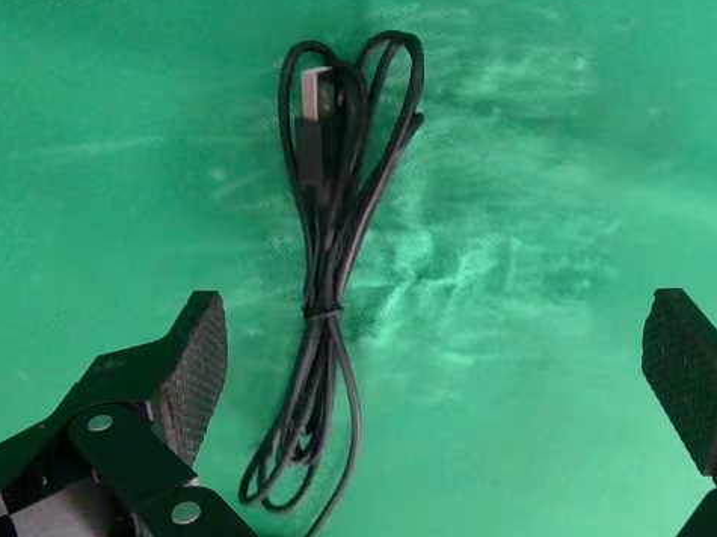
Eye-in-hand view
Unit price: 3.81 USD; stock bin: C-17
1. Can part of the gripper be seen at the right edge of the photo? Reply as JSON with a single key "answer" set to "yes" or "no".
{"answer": "yes"}
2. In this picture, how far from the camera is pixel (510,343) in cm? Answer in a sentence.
The depth at pixel (510,343) is 22.4cm.
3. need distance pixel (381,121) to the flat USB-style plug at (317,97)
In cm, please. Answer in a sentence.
The segment joining pixel (381,121) and the flat USB-style plug at (317,97) has a length of 2.1cm.
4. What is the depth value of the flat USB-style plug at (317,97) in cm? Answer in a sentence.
In this image, the depth of the flat USB-style plug at (317,97) is roughly 18.4cm.
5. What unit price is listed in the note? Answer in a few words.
3.81 USD
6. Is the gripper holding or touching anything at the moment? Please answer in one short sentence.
No, its jaws are open and nothing is held between them.
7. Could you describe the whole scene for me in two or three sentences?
A black cable with a USB-style plug lies folded up and gathered at its middle on a green surface. Dark, textured gripper fingers come in from the left and right edges. The light leaves paler, shiny patches on the surface.
